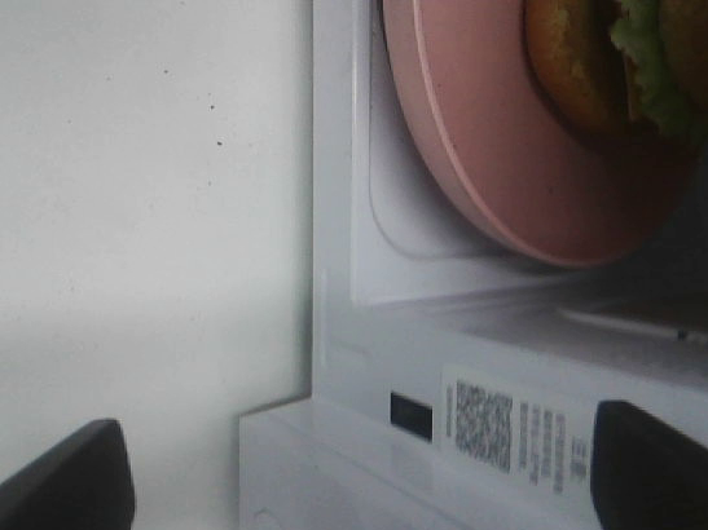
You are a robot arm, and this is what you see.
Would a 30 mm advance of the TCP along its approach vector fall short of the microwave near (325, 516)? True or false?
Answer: True
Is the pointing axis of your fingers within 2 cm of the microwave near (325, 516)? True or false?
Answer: False
